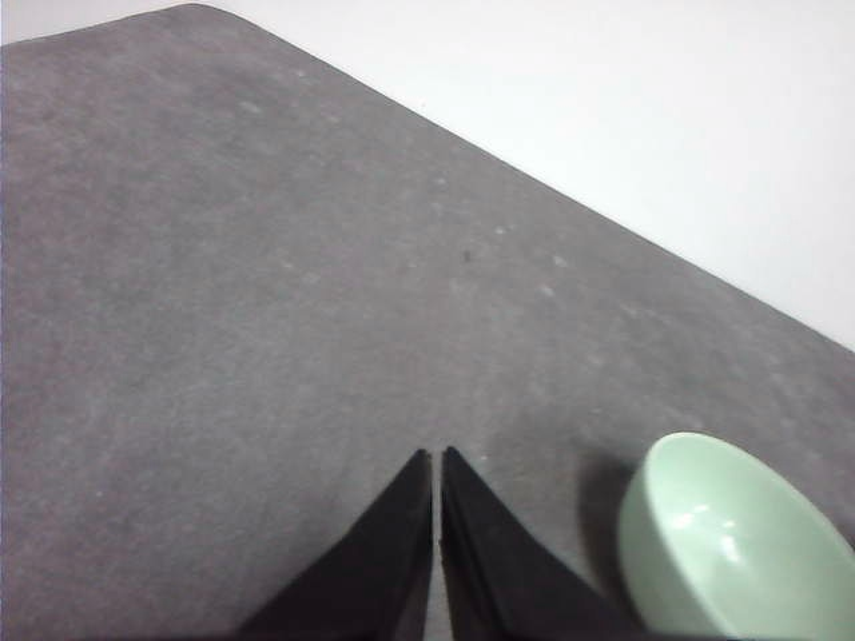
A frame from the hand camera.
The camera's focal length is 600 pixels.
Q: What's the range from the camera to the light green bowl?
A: Approximately 33.0 centimetres
